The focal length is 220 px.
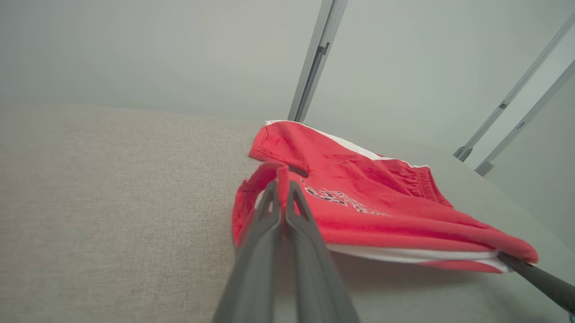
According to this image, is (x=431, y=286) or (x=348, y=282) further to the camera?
(x=431, y=286)

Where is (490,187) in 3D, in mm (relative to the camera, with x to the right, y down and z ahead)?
(483, 40, 504)

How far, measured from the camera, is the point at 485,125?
106.1 cm

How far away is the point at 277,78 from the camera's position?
665 mm

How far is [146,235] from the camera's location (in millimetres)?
191

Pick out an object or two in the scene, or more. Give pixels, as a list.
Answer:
- garment (360,197)

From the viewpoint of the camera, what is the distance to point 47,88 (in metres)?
0.505

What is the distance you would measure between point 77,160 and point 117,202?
85mm

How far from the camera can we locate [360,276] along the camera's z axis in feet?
0.723

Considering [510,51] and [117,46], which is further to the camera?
[510,51]

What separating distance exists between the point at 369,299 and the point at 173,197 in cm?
21.9

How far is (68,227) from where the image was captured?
177 millimetres

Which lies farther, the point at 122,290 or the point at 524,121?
the point at 524,121

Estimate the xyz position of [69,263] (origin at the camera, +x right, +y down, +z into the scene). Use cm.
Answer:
(-16.4, 7.0, 15.8)

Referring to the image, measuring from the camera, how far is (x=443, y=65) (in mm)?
790

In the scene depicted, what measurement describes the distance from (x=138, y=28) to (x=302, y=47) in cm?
41.1

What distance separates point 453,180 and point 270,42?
0.562 meters

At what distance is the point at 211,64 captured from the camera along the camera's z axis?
587mm
